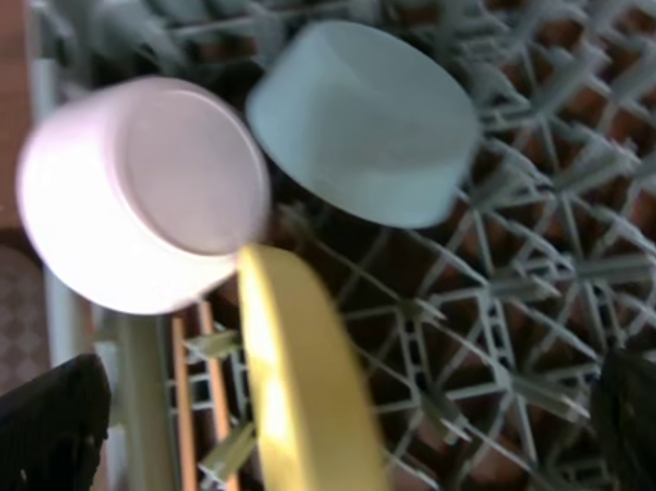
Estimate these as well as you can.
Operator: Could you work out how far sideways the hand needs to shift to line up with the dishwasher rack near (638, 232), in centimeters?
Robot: right: 17.7
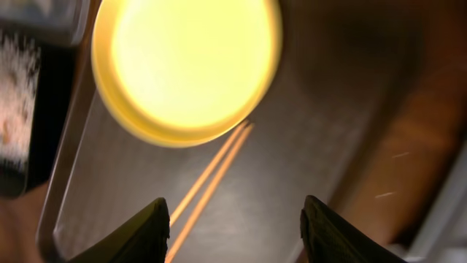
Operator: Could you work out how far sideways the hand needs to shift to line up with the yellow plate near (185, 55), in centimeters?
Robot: left: 4.7
